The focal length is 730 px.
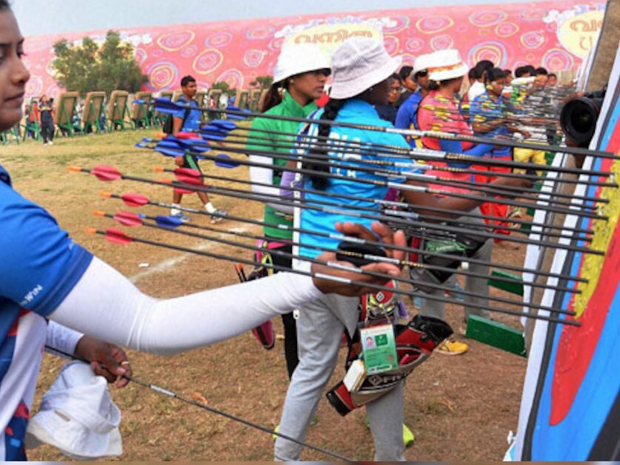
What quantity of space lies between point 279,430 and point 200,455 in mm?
411

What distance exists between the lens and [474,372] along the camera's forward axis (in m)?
3.18

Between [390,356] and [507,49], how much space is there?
1530cm

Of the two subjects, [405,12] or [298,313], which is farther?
[405,12]

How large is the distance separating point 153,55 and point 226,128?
18034 mm

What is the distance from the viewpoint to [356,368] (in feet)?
6.53

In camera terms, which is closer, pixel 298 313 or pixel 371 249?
pixel 371 249

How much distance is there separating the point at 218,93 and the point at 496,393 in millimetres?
16212

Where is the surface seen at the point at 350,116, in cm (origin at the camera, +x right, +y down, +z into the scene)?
(11, -32, 200)

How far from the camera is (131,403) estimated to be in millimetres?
2889

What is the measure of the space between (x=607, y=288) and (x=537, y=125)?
2916mm

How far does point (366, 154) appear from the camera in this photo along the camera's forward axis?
1.66 metres

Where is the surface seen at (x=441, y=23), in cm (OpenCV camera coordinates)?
(315, -503, 1742)

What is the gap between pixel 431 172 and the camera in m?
2.79

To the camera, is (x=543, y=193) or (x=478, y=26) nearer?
(x=543, y=193)

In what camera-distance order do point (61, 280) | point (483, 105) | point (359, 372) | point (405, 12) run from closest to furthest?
point (61, 280)
point (359, 372)
point (483, 105)
point (405, 12)

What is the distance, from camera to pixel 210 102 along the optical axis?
17665mm

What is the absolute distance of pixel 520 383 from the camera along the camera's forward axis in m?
3.08

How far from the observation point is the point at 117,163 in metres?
10.9

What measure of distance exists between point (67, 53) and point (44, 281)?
1735cm

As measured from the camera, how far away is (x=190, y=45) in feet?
62.6

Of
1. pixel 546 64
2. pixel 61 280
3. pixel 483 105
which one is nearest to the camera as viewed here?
pixel 61 280

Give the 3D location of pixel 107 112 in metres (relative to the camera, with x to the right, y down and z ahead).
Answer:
(-4.58, -2.71, 16.12)
